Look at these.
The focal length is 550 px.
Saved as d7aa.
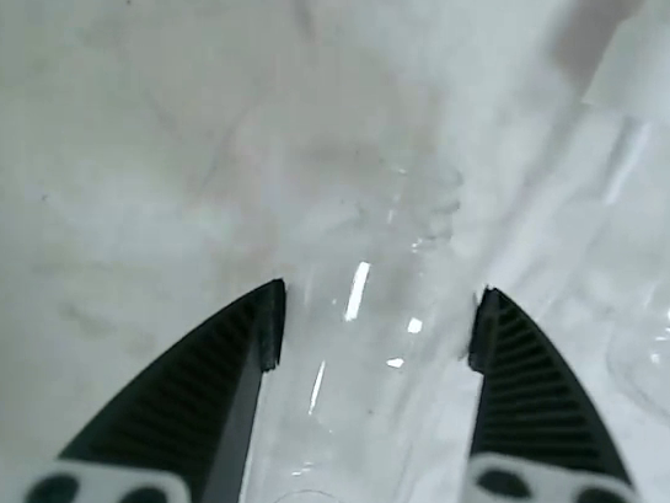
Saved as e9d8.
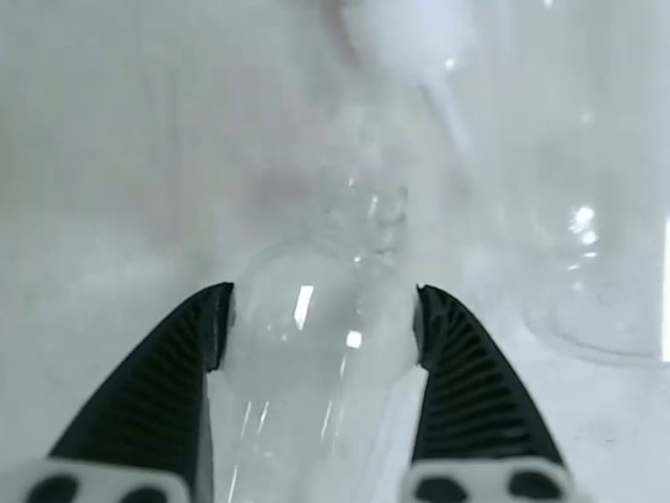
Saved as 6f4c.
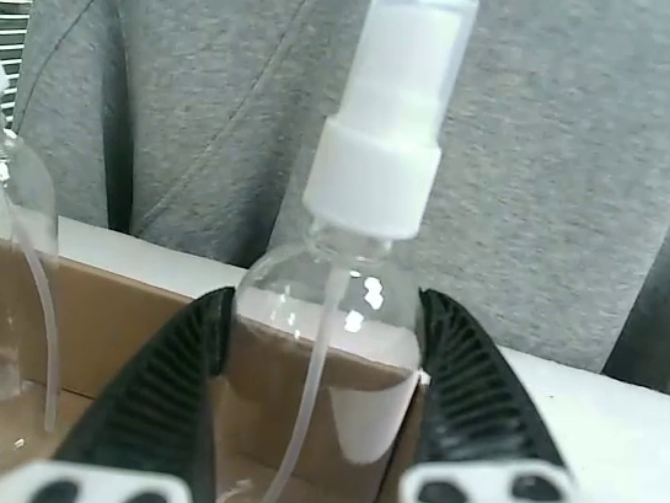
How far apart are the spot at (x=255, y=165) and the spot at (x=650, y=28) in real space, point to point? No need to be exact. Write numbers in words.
Nineteen centimetres.
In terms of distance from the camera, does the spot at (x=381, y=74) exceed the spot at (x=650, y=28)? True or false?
False.
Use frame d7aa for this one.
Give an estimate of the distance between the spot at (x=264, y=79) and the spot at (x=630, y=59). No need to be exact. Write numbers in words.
Eight centimetres.
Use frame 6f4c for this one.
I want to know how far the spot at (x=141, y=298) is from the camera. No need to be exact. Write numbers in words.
Seventeen centimetres.
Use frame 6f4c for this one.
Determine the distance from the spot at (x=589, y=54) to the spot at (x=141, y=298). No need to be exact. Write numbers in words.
Twenty centimetres.
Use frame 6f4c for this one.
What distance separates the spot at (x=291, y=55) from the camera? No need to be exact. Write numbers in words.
Twenty-seven centimetres.
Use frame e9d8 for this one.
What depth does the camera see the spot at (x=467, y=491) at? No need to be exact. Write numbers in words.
Seven centimetres.
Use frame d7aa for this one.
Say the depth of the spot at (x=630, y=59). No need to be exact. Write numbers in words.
Twelve centimetres.
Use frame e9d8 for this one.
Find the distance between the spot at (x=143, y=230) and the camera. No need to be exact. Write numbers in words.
Thirteen centimetres.
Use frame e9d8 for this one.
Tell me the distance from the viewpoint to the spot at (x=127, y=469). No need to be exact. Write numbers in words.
Eight centimetres.
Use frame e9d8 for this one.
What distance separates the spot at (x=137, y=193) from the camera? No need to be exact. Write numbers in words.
Thirteen centimetres.
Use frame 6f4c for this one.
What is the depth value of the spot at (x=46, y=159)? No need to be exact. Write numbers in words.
Thirty-two centimetres.
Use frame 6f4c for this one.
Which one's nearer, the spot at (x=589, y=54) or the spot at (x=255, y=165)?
The spot at (x=589, y=54).
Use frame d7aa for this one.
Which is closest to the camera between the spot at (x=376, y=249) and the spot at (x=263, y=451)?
The spot at (x=376, y=249).
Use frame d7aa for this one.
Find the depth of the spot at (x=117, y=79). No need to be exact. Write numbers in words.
Thirteen centimetres.
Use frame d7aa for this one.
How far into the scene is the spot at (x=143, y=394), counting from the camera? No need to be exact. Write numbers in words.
Nine centimetres.
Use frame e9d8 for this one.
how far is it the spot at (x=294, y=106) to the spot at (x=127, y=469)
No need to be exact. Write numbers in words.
Eight centimetres.
